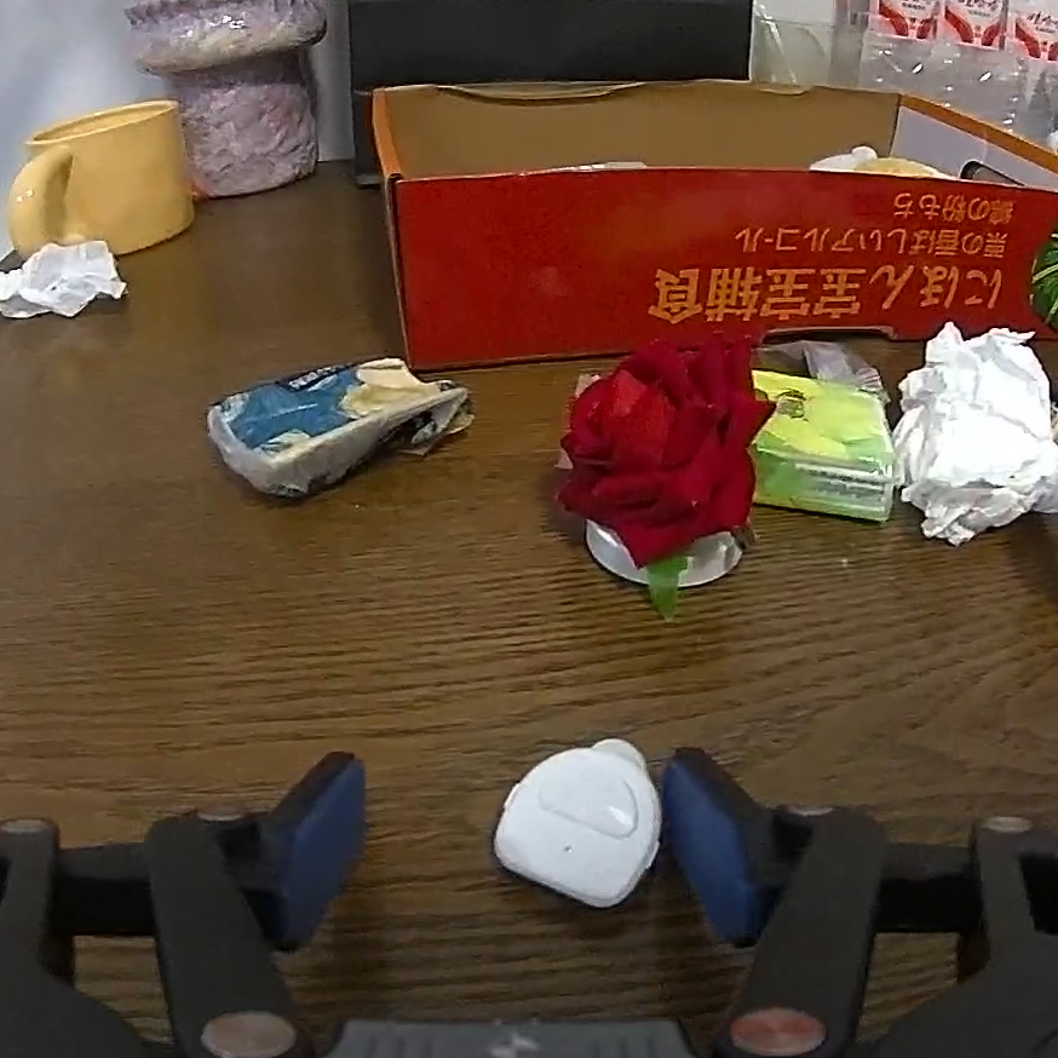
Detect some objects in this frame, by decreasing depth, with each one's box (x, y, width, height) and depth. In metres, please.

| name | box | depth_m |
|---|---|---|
| yellow mug | [5, 100, 189, 157] | 0.435 |
| green tissue packet | [751, 370, 146, 152] | 0.232 |
| small white plastic object | [586, 521, 156, 69] | 0.214 |
| red rose flower | [559, 335, 213, 232] | 0.202 |
| small white plastic object | [494, 738, 167, 170] | 0.150 |

